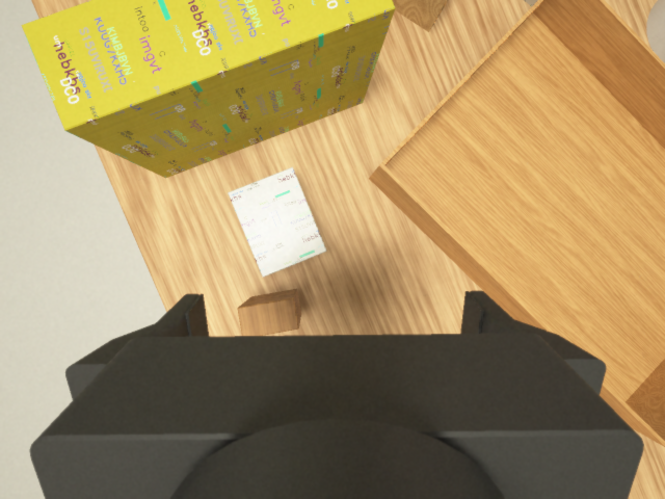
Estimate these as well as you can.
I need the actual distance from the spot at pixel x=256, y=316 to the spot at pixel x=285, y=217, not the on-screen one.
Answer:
10.2cm
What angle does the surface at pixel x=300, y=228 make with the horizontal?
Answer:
0°
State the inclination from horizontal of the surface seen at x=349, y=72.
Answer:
90°
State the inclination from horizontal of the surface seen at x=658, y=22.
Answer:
90°
